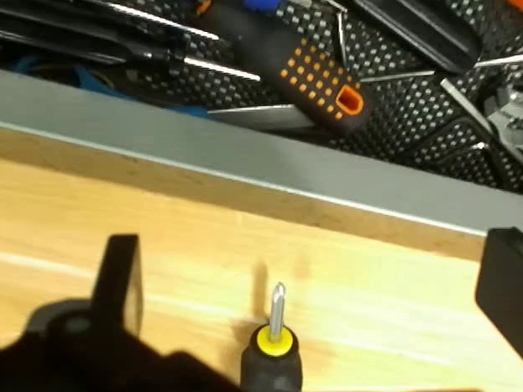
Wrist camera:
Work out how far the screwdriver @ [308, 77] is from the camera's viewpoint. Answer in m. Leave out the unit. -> 0.297
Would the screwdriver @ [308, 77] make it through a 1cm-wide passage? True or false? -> false
